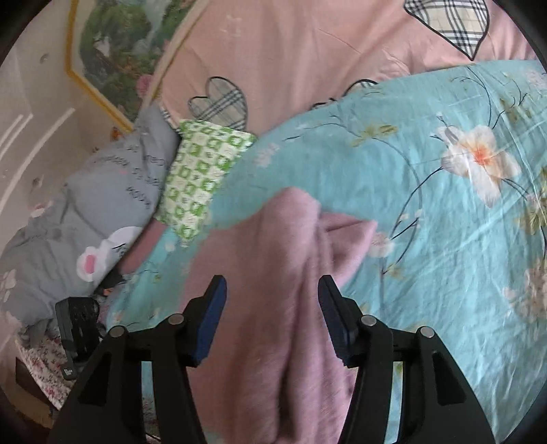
the spot at (179, 245) vs the bedspread at (444, 273) farther ... The spot at (179, 245).
closer one (the spot at (307, 61), the spot at (355, 285)) ... The spot at (355, 285).
the spot at (371, 264) depth value ... 7.2 inches.
the bedspread at (444, 273) to the spot at (307, 61) straight line ... 15.5 inches.
farthest of the spot at (361, 92) and the spot at (421, 144) ... The spot at (361, 92).
depth at the spot at (439, 303) ... 4.7 inches.
